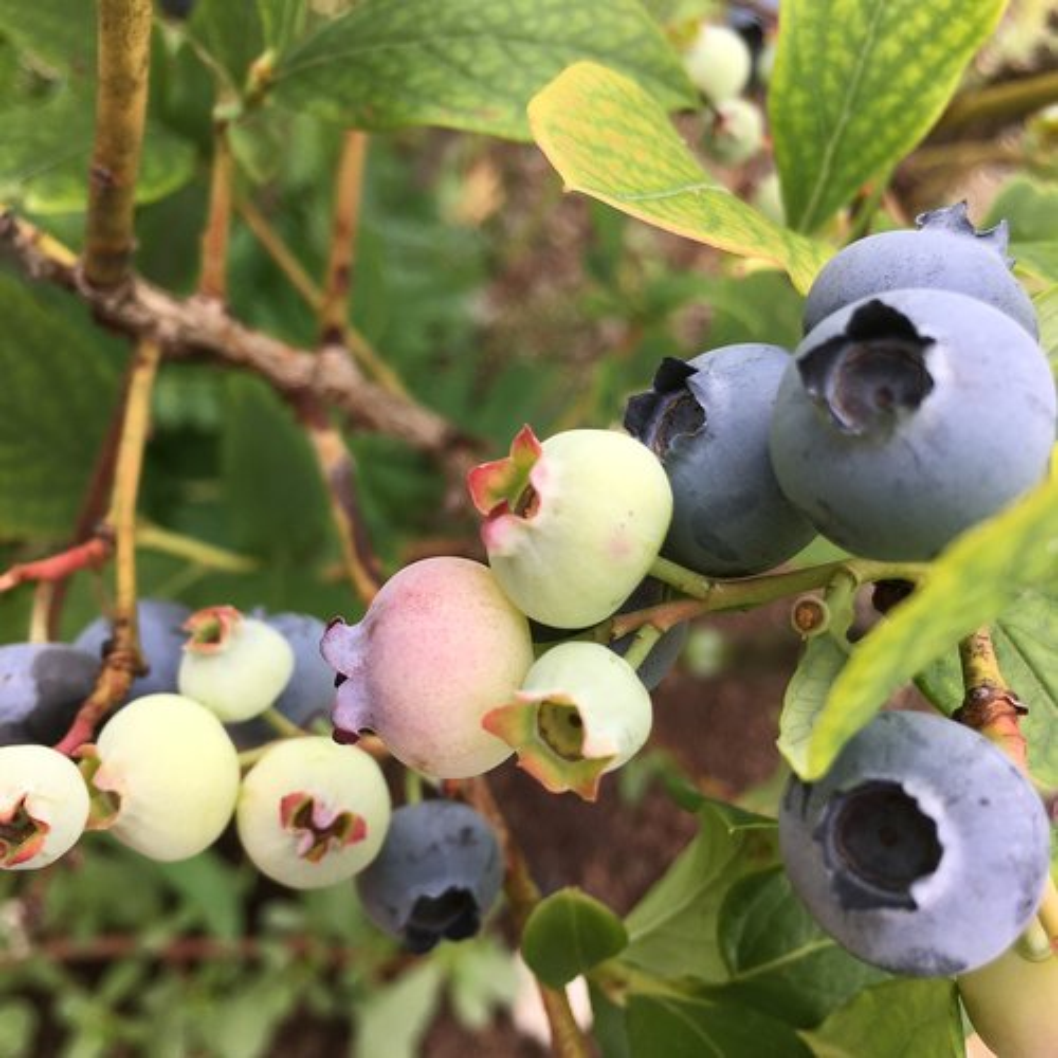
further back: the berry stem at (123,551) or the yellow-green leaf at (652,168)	The berry stem.
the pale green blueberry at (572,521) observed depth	110 mm.
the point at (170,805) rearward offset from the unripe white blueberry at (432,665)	21 mm.
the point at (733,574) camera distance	121 mm.
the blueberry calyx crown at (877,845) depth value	109 mm.
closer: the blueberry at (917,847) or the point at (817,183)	The blueberry at (917,847).
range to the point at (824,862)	109 mm.
